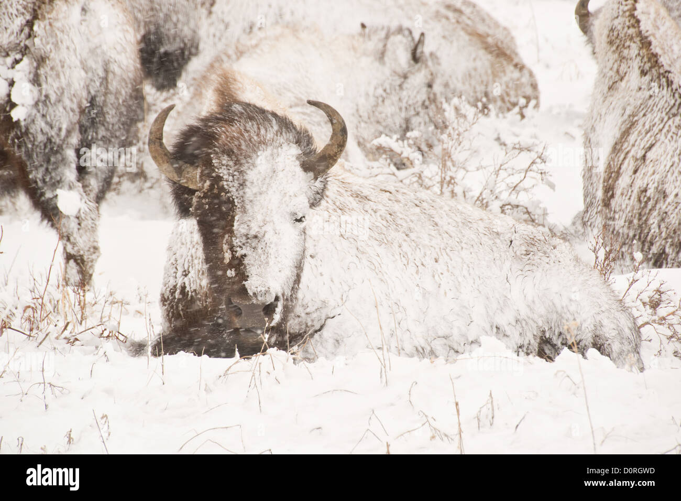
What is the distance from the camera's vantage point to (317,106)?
3.11 m

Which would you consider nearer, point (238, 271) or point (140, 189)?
point (238, 271)

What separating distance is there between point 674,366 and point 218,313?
3151 millimetres

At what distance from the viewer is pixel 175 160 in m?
3.15

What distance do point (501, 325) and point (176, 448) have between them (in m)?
2.54

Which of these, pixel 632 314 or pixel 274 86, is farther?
pixel 274 86

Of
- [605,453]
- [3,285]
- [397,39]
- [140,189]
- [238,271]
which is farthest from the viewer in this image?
[397,39]

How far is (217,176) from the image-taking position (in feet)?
10.1

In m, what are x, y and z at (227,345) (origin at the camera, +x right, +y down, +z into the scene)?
(-0.76, 0.63, 3.17)

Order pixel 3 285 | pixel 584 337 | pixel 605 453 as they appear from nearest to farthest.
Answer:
pixel 605 453 < pixel 584 337 < pixel 3 285

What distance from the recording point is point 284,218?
3020 mm

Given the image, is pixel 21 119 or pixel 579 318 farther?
pixel 21 119

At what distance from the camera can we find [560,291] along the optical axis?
357cm

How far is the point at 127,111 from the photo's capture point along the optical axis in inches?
195

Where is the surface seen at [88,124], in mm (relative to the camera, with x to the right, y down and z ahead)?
(-2475, -1234, 4645)

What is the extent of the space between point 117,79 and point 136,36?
1.86ft

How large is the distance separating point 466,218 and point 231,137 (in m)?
1.95

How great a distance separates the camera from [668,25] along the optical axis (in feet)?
14.4

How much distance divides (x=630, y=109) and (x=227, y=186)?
3977mm

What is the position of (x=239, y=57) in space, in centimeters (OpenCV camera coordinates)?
(-112, -214, 524)

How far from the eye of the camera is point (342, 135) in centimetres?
315

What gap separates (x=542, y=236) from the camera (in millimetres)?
3834

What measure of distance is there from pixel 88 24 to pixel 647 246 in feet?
18.7
